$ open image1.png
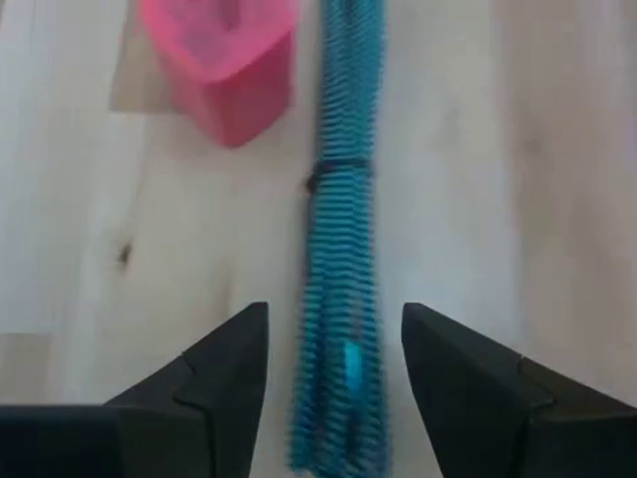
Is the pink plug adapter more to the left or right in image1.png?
left
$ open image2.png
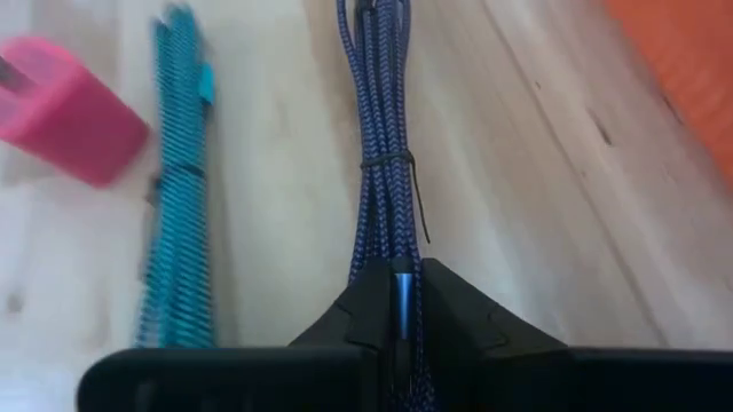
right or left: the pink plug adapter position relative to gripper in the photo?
left
